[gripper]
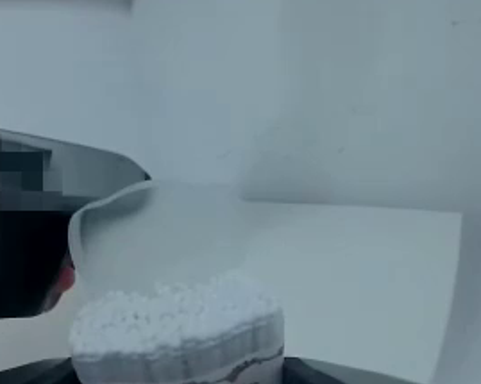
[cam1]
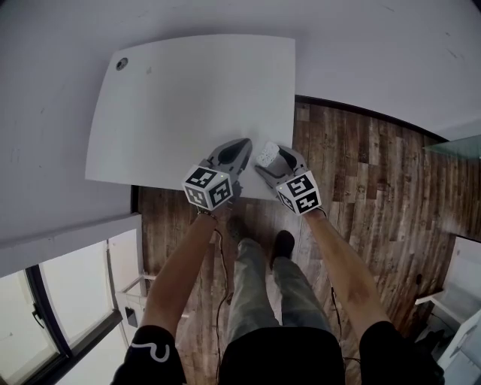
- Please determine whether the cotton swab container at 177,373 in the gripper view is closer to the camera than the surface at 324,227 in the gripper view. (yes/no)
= Yes.
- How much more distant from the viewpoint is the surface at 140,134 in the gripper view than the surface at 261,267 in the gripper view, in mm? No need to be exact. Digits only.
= 715
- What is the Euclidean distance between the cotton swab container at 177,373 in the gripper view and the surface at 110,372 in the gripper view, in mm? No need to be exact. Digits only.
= 19
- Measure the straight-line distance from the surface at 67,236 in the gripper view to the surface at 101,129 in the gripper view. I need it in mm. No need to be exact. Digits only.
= 941
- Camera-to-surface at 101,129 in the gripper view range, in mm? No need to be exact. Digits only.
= 907
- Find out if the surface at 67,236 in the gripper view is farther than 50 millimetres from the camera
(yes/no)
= Yes.
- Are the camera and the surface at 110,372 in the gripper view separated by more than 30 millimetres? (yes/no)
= Yes.
